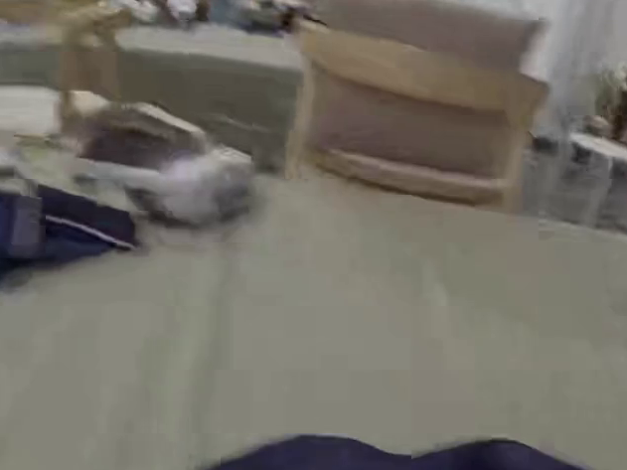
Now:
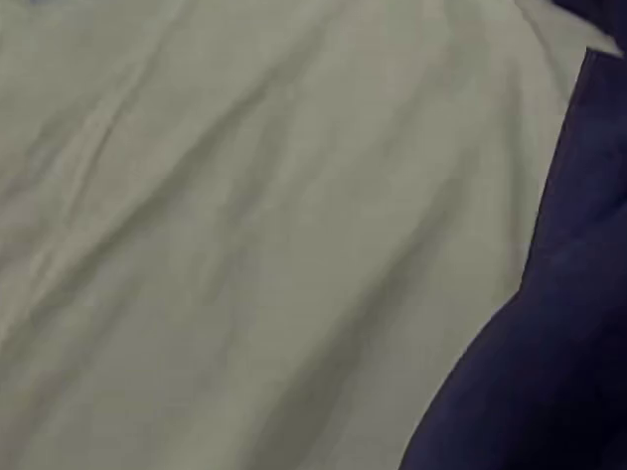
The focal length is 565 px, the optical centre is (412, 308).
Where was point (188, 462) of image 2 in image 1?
out of view
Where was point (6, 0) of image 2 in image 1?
out of view
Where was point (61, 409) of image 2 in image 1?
out of view
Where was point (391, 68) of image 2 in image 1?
out of view
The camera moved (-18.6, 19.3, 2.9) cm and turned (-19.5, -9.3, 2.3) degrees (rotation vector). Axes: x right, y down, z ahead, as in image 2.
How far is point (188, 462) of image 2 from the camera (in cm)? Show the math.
In image 1: out of view, so can't triangulate
Estimated depth ≈ 16.5 cm
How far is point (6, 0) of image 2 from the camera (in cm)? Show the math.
In image 1: out of view, so can't triangulate
Estimated depth ≈ 41.3 cm
